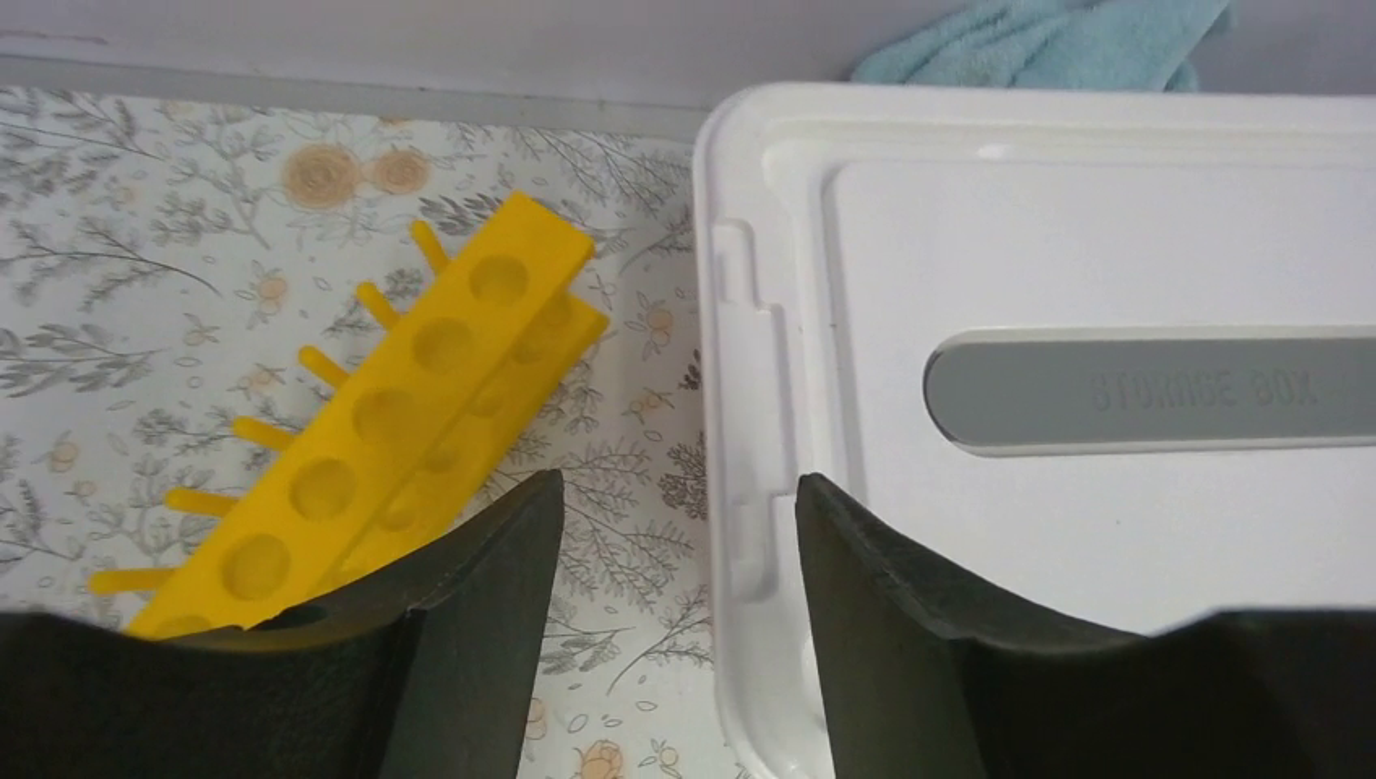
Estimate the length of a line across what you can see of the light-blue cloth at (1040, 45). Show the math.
Actual size ≈ 14.0 cm
Edges: (890, 45), (1195, 45)
Apparent size = 1195 − 890 = 305 px
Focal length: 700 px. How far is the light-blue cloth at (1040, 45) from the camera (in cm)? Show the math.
Distance from the camera = focal length × actual size ÷ apparent size = 700 × 14.0 ÷ 305 = 32.1 cm
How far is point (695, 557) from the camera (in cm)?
32.9
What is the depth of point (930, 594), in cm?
8.3
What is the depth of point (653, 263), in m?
0.37
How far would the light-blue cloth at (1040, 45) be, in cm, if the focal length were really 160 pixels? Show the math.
Distance from the camera = focal length × actual size ÷ apparent size = 160 × 14.0 ÷ 305 = 7.3 cm
